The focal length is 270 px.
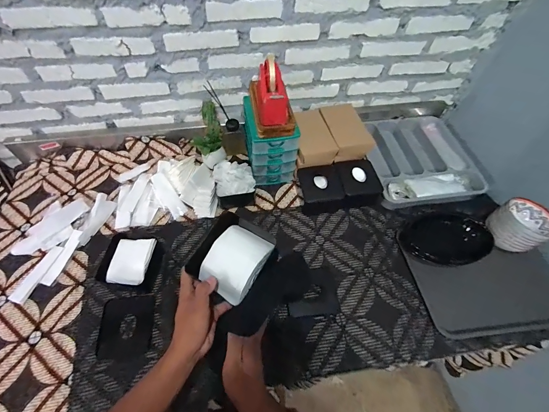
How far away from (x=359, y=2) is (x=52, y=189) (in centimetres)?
107.1

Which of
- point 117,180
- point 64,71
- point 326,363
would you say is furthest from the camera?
point 117,180

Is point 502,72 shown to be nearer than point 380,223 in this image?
No

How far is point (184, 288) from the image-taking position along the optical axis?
1.470 feet

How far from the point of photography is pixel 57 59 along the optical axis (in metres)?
0.673

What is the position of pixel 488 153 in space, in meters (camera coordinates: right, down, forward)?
(0.806, -0.201, 1.065)

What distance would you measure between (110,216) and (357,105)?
899mm

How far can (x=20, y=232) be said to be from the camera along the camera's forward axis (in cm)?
77.2

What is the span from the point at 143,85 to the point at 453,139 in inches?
41.85

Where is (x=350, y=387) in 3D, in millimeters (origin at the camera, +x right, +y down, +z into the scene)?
(368, 890, 1407)

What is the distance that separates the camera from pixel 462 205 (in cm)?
89.4

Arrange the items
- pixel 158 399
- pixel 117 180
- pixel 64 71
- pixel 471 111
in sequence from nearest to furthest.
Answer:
pixel 158 399 → pixel 64 71 → pixel 117 180 → pixel 471 111

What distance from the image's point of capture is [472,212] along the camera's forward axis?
850 millimetres

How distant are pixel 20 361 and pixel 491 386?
1716 mm

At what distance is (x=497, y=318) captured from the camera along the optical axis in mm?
774

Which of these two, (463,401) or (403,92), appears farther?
(463,401)

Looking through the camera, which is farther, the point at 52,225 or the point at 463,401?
the point at 463,401

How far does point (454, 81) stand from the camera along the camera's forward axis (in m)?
0.972

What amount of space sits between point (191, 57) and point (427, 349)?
944 millimetres

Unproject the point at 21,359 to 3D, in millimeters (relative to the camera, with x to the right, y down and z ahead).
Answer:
(-575, 346, 605)

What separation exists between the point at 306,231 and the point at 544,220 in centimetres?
61.2

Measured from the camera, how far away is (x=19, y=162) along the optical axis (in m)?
0.913

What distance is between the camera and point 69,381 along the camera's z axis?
23.13 inches
